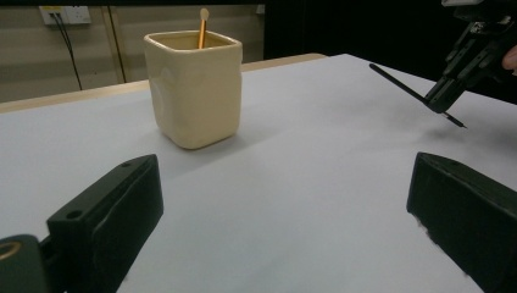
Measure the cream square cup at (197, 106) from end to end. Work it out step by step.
Real size ≈ 13.6 cm
Opposite edges: (192, 31), (200, 147)
Size in the image = √((200 - 192)² + (147 - 31)²) = 116 px
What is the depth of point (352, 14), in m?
1.199
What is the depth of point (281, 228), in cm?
21.5
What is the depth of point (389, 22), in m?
1.058
